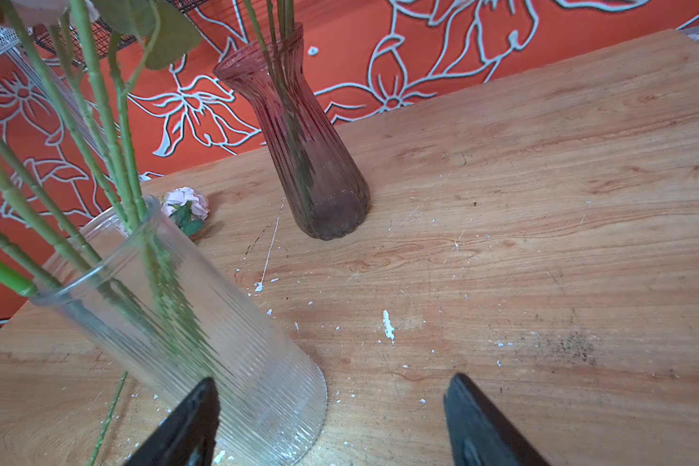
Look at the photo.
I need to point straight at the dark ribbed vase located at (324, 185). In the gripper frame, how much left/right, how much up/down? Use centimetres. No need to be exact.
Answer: 1 centimetre left, then 6 centimetres down
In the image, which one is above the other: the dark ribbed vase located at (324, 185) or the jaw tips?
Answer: the dark ribbed vase located at (324, 185)
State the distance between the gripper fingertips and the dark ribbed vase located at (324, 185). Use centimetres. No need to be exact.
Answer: 28 centimetres
